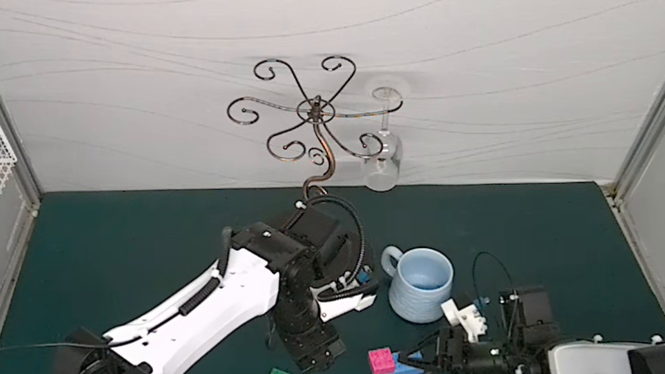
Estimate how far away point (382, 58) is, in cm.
99.0
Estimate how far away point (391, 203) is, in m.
1.042
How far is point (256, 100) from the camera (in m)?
0.922
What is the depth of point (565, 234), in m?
1.194
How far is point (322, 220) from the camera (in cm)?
72.5
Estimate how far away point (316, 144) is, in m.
0.948
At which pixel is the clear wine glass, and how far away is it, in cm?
(383, 163), 101.5 cm
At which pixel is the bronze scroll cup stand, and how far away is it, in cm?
(318, 113), 90.4 cm
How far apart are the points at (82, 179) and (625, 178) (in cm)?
108.6
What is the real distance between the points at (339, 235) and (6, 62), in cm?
68.5
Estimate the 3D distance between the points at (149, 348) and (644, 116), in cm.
103.8
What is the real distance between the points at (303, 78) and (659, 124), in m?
0.675
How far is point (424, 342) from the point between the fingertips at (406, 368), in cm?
6.7
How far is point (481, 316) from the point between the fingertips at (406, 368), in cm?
13.7
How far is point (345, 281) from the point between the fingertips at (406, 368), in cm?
22.3
